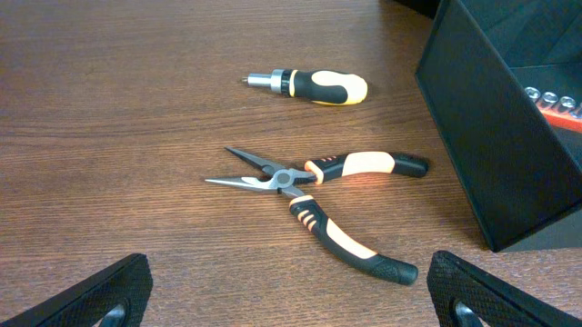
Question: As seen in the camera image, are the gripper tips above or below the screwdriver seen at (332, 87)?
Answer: Below

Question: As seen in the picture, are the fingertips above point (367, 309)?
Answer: Yes

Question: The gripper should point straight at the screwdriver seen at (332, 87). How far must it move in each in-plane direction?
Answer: Right 35 millimeters, up 20 millimeters

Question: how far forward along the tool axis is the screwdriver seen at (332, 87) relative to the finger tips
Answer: 183 millimeters

